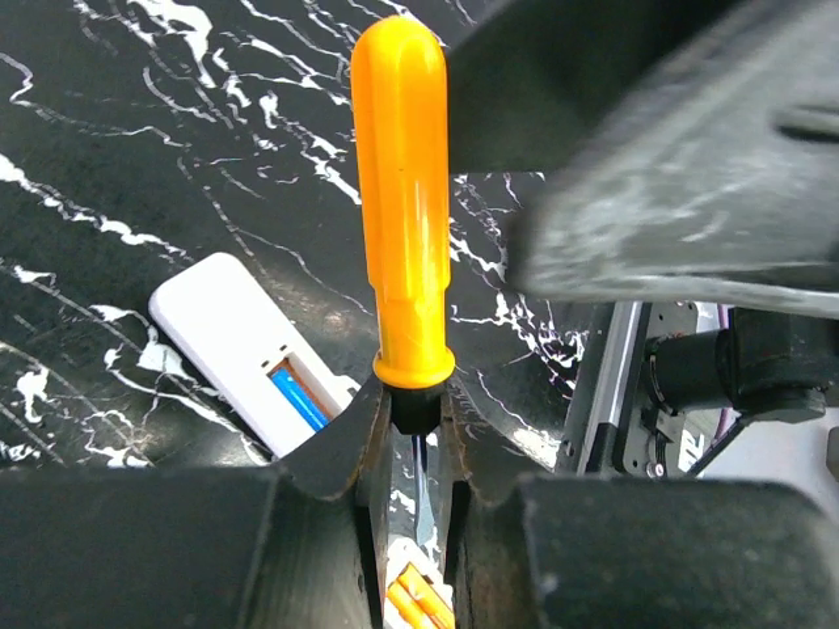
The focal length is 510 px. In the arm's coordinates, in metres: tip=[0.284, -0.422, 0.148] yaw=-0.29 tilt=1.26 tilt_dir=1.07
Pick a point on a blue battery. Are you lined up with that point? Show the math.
Blue battery: pixel (283, 380)
Where the gripper would land if it went straight down: (283, 423)
Offset right in the image ≈ -0.003 m
Offset up in the image ≈ 0.019 m
Image right, in the arm's axes = (cos(yaw), sin(yaw)) = (cos(-0.29), sin(-0.29)) = (0.958, -0.286)
Image up, in the arm's axes = (-sin(yaw), cos(yaw)) = (0.286, 0.958)
Move = offset right × image right + offset up × image up = -0.003 × (0.958, -0.286) + 0.019 × (0.286, 0.958) = (0.003, 0.019) m
New position = tip + move = (0.284, -0.422) + (0.003, 0.019) = (0.287, -0.403) m
Distance to move = √(0.003² + 0.019²) = 0.019 m
Lined up (within 0.02 m)? 0.019 < 0.02, so yes
